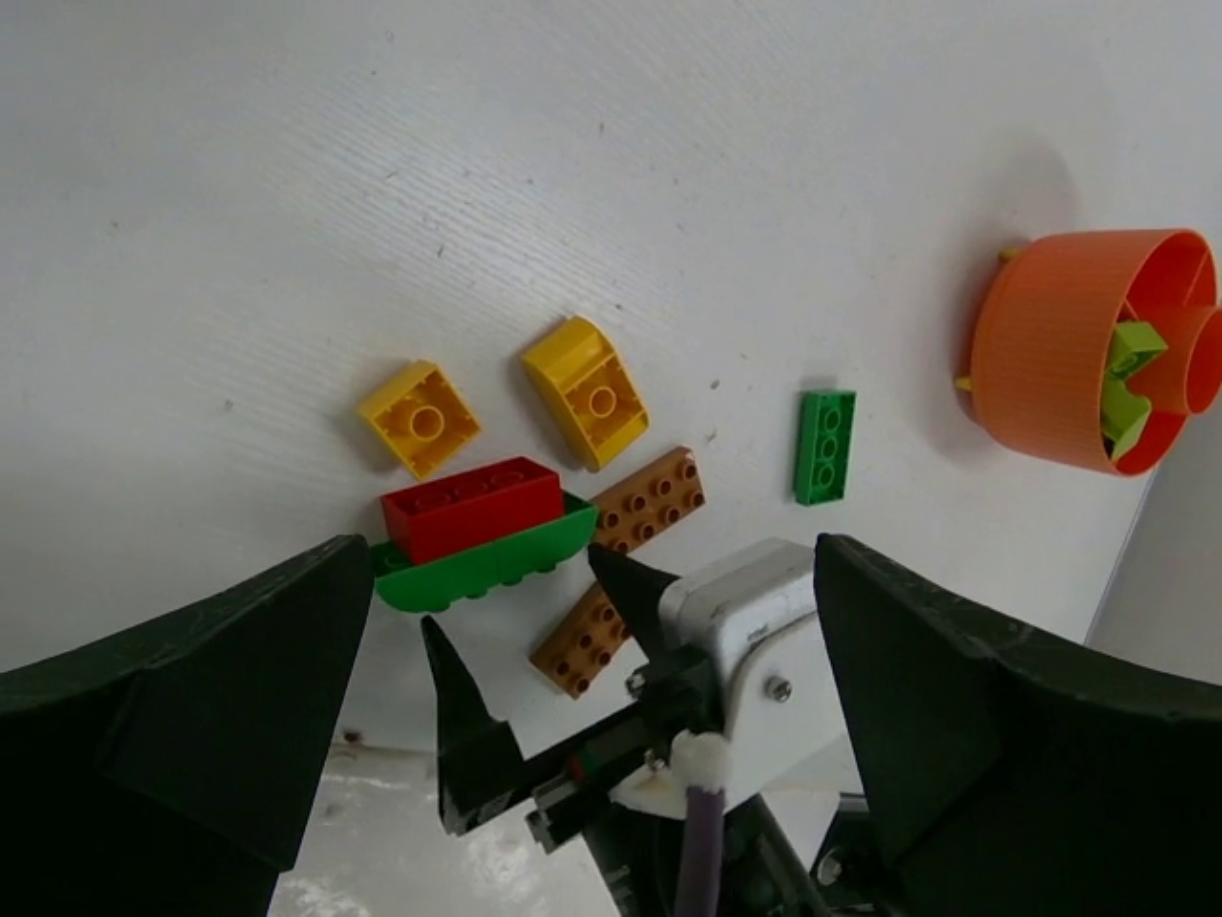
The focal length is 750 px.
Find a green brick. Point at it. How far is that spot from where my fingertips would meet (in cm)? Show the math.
Where the fingertips would meet: at (586, 550), depth ~ 14.9 cm
Green brick: at (825, 425), depth ~ 42.0 cm
Forward = object depth - fingertip depth = 42.0 - 14.9 = 27.1 cm
Right of the fingertips ~ 12.3 cm
Down from the fingertips ~ -4.1 cm
Total distance = sqrt(forward**2 + right**2 + down**2) = sqrt(27.1**2 + 12.3**2 + (-4.1)**2) = 30.0 cm
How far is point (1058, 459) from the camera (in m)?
0.466
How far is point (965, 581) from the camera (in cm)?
55.7
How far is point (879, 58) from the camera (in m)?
0.387
